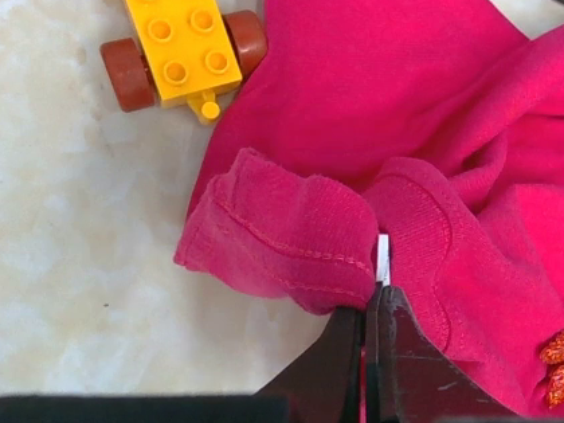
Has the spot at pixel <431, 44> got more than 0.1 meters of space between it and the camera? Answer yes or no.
yes
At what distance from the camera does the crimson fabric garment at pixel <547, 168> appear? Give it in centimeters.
26.2 centimeters or so.
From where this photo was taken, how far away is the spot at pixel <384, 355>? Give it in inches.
3.8 inches.
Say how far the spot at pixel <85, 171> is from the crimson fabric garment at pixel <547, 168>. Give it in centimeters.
About 20.4 centimeters.
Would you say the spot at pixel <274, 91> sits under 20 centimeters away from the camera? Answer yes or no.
no
